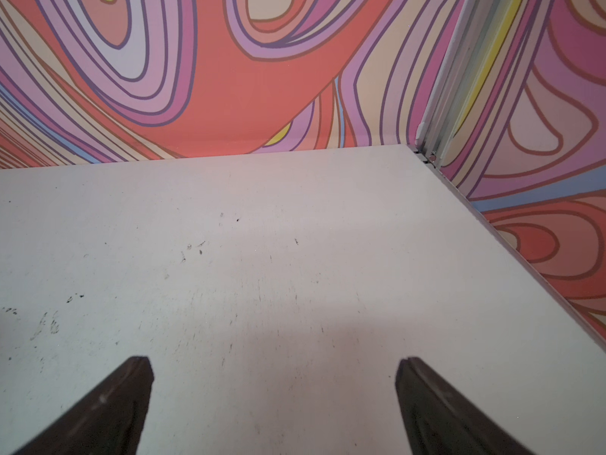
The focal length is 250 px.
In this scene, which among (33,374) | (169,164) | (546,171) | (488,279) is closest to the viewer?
(33,374)

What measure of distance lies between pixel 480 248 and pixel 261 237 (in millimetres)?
221

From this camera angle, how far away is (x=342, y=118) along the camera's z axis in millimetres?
416

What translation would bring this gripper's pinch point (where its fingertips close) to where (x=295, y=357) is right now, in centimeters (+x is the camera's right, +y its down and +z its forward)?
(0.2, 3.6, 8.7)

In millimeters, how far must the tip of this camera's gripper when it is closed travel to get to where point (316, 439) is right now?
88

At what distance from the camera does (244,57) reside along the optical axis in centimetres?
34.1

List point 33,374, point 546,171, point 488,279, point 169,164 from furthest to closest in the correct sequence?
point 169,164, point 546,171, point 488,279, point 33,374

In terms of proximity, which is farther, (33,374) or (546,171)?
(546,171)

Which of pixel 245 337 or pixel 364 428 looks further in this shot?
pixel 245 337

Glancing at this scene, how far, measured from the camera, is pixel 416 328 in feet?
0.677

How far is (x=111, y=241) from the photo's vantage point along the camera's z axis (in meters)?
0.245

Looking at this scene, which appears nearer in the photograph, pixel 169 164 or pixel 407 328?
pixel 407 328

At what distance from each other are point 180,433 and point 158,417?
0.017 meters

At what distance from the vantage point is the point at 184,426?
5.81 inches

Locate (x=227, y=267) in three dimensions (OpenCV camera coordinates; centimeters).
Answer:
(-7.2, 3.5, 23.4)

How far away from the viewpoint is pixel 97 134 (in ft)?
1.179

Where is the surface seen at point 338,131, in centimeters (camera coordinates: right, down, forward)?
(5.5, -14.8, 42.7)

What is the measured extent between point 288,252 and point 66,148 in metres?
0.393

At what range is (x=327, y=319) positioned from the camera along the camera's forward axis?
0.205 metres

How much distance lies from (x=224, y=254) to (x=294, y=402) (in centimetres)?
13.5

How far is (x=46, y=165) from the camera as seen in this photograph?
0.369 metres

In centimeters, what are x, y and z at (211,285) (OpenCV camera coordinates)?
(-8.3, 4.8, 21.9)

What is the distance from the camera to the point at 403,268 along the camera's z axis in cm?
24.8

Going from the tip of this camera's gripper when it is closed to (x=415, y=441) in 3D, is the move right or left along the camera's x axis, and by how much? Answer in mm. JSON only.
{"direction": "right", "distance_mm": 47}

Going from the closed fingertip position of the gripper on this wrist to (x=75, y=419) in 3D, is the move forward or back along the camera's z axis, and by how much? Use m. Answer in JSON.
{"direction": "back", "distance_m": 0.035}

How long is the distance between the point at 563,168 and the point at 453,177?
0.146m

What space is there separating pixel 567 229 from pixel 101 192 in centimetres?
54.2
